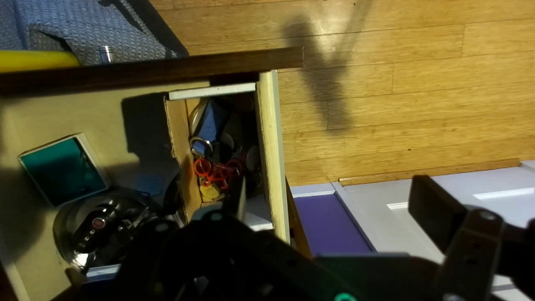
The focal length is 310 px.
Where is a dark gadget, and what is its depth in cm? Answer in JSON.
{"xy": [92, 231], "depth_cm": 37.5}
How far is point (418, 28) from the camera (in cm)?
131.5
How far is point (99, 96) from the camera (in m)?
0.344
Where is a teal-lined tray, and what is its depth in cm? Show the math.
Position in the image: (64, 172)
Edge pixels: (34, 183), (94, 160)
Size in pixels = √((94 − 34)² + (183 − 160)²) = 64 px
Actual size ≈ 7.4 cm
Depth = focal length × actual size / size in pixels = 310 × 7.4 / 64 = 35.8 cm
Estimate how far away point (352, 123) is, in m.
1.435
